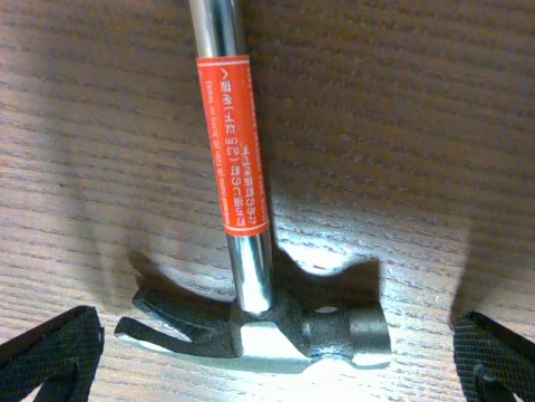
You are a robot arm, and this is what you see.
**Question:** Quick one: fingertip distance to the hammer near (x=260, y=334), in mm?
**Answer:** 11 mm.

